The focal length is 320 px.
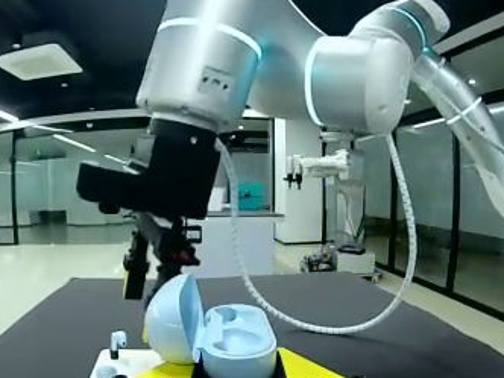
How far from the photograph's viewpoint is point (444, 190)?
2657 mm

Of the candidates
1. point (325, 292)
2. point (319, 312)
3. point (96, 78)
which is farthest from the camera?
point (96, 78)

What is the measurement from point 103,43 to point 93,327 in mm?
3235

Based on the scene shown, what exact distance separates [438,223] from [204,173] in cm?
306.0

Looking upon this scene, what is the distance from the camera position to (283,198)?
4415mm

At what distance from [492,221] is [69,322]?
110.42 inches

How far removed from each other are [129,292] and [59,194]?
4866 mm

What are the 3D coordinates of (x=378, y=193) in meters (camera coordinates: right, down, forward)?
(1.534, 0.026, 3.678)

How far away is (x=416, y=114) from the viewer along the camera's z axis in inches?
122.91

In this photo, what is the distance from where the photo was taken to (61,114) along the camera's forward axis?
417.5 centimetres

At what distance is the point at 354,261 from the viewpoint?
281.7 cm

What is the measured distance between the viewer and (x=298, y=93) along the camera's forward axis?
28.9cm

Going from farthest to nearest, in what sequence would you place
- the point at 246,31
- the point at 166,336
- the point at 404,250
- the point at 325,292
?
1. the point at 404,250
2. the point at 325,292
3. the point at 246,31
4. the point at 166,336

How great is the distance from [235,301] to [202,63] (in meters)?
0.42

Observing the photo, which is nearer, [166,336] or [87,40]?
[166,336]

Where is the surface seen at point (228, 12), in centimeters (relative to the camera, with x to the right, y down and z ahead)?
(-1.8, -14.4, 23.2)

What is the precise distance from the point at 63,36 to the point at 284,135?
3145 mm

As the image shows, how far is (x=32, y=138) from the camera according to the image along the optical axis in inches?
166.79

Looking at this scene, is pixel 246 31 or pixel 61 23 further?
pixel 61 23

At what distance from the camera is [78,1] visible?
2050 millimetres

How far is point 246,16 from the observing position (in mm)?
239

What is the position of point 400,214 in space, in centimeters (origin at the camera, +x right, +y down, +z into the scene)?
(164.3, 24.9, 328.3)
